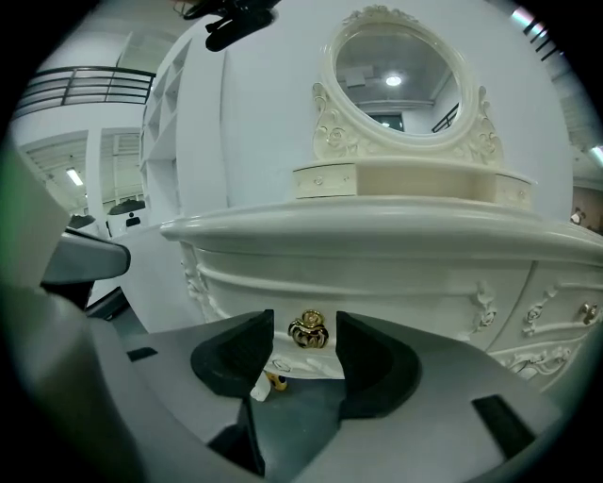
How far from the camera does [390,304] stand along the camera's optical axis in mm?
93

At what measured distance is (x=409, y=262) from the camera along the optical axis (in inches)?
3.12

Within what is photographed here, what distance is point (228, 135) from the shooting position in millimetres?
576

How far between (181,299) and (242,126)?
84.1 centimetres

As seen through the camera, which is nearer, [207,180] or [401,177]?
[401,177]

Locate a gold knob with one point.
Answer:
(308, 330)

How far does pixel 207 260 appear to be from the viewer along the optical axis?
0.129 meters

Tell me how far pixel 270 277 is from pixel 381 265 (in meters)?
0.081

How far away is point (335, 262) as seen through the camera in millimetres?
95

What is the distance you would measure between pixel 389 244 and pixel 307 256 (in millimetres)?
52

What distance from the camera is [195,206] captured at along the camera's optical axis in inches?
21.27

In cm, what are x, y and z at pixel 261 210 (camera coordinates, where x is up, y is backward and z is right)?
(1.9, -8.1, -2.5)

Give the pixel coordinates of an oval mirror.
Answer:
(400, 81)

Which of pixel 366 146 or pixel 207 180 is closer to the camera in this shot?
pixel 366 146

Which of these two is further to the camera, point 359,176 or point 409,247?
point 359,176

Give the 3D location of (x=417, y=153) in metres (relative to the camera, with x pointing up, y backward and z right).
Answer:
(0.259, -0.307, 0.333)

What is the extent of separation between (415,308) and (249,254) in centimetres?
13.8

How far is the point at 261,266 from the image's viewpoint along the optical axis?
0.109 meters

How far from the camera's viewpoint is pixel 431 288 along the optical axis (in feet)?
0.262
